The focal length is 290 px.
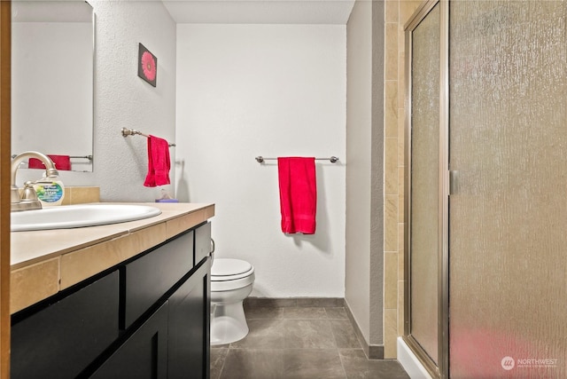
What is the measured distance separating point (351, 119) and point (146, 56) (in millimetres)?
1380

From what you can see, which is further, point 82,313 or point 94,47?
point 94,47

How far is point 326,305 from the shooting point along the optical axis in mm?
2242

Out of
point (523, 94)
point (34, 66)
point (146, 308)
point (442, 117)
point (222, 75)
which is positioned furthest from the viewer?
point (222, 75)

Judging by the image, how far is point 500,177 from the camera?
905mm

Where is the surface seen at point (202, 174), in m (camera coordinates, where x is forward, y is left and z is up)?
(2.27, 0.62, 0.12)

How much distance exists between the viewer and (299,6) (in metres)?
2.03

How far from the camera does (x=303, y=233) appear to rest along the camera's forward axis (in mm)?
2225

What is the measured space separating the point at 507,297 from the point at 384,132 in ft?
3.15

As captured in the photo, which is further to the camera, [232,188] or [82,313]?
[232,188]

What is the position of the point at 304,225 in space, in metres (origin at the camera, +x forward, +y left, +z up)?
(2.15, -0.15, -0.26)

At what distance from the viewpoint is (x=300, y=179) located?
2.16 meters

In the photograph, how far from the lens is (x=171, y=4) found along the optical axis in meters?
2.03

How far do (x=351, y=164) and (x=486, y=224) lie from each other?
1163 millimetres

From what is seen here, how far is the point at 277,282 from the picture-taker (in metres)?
2.27

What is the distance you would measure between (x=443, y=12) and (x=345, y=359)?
1698mm

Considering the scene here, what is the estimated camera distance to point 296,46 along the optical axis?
226 centimetres

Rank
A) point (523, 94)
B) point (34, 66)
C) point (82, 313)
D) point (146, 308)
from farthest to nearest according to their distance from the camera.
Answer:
point (34, 66), point (523, 94), point (146, 308), point (82, 313)

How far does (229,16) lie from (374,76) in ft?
4.06

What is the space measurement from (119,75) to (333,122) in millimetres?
1438

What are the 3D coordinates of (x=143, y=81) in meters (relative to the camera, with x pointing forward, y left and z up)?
(1.78, 0.84, 0.65)

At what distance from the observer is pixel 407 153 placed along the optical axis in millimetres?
1553

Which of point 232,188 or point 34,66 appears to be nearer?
point 34,66
